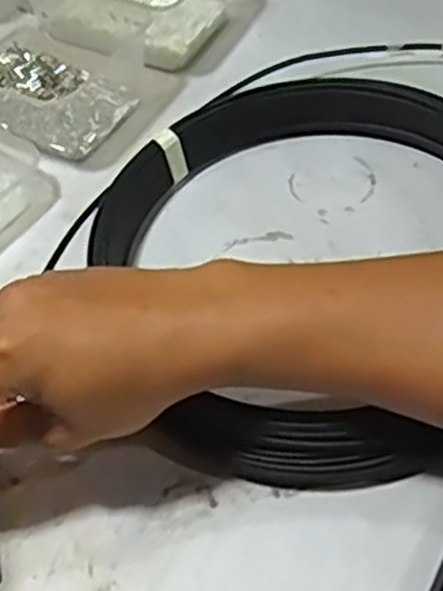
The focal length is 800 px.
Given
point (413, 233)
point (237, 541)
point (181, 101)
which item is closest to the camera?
point (237, 541)

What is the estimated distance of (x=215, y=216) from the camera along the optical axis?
541 mm

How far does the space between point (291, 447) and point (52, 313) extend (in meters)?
0.136

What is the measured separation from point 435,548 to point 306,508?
6.5cm

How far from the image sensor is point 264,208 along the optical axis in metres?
0.534

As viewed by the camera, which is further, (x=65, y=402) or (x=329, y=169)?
(x=329, y=169)

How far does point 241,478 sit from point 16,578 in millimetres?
117

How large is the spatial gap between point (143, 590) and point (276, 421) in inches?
3.98

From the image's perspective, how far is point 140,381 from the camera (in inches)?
14.02

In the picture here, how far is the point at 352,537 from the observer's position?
39.6 cm

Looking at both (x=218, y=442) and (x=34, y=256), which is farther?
(x=34, y=256)

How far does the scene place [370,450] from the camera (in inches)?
15.62

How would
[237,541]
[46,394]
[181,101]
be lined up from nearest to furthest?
[46,394], [237,541], [181,101]

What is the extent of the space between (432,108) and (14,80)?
32.6cm

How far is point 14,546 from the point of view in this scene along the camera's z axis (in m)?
0.423

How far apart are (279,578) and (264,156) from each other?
0.951 feet

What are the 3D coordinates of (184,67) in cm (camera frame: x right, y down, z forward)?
(-3.0, -18.5, 63.3)

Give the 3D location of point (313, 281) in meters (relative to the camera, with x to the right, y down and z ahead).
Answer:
(0.042, -0.006, 0.364)

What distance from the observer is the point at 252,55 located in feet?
2.080

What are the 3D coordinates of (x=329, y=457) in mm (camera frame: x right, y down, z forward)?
(54, 79, 403)

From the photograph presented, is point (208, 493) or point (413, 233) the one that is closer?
point (208, 493)

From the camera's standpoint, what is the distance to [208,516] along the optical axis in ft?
1.367

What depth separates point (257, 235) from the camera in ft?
1.719
